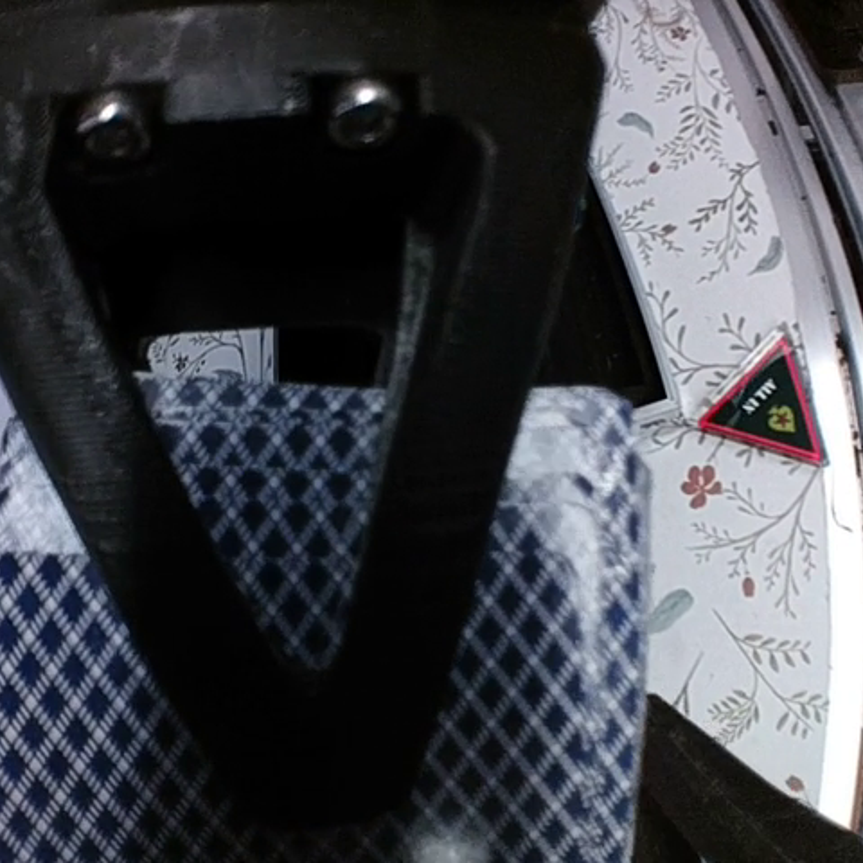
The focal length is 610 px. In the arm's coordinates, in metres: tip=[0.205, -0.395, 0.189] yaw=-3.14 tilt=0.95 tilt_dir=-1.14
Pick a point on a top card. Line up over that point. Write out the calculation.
Top card: at (572, 612)
Going straight down, the gripper lands at: (371, 734)
Offset right in the image: about 0.041 m
Offset up in the image: about 0.017 m
Image right, in the arm's axes = (cos(yaw), sin(yaw)) = (cos(-3.14), sin(-3.14)) = (-1.000, -0.002)
Image up, in the arm's axes = (-sin(yaw), cos(yaw)) = (0.002, -1.000)
Move = offset right * image right + offset up * image up = 0.041 * (-1.000, -0.002) + 0.017 * (0.002, -1.000) = (-0.041, -0.017) m
New position = tip + move = (0.205, -0.395) + (-0.041, -0.017) = (0.164, -0.412) m
Distance to move = sqrt((-0.041)^2 + (-0.017)^2) = 0.044 m
Lined up before the move (within 0.02 m)? 0.044 >= 0.02, so no
